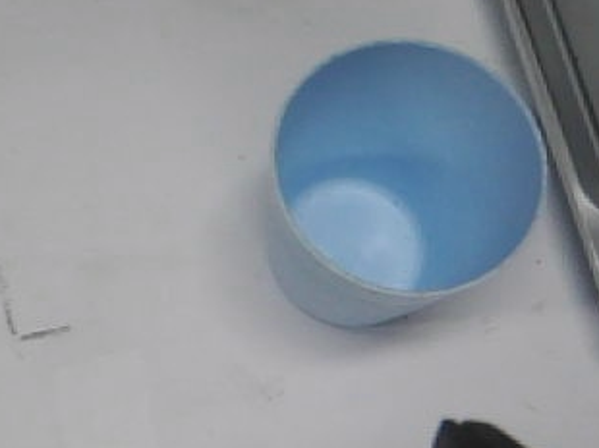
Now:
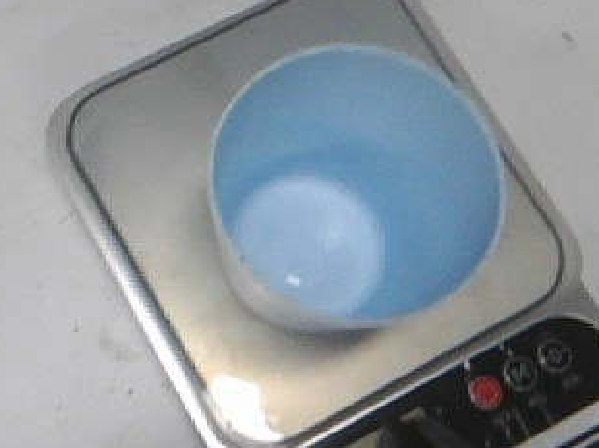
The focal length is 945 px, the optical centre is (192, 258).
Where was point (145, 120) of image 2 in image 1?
out of view
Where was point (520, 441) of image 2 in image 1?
out of view
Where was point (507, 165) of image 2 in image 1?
out of view
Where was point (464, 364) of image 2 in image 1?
out of view
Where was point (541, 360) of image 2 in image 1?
out of view
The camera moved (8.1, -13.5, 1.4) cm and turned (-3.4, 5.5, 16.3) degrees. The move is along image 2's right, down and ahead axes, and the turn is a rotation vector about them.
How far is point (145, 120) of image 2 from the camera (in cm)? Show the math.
Match in image 1: out of view, so can't triangulate
Estimated depth ≈ 32.7 cm
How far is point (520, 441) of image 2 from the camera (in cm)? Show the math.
Match in image 1: out of view, so can't triangulate
Estimated depth ≈ 32.5 cm
